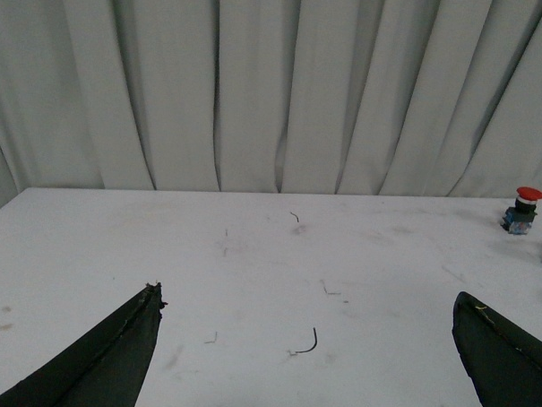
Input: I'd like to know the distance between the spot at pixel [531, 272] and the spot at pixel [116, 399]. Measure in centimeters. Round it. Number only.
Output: 61
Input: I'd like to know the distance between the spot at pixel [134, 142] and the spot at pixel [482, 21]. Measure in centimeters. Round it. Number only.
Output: 57
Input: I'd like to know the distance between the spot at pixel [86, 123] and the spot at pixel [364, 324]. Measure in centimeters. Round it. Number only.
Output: 55
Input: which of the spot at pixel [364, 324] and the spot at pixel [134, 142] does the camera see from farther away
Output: spot at pixel [134, 142]
